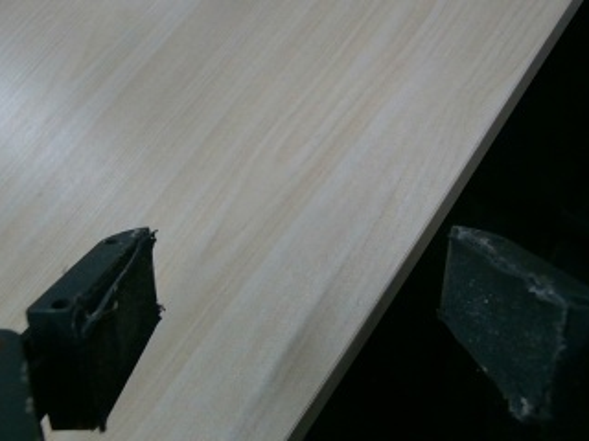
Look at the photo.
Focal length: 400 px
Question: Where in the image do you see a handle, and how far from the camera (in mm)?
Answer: This image doesn't seem to have a handle in it.

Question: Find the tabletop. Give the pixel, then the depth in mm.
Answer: column 201, row 138, 190 mm

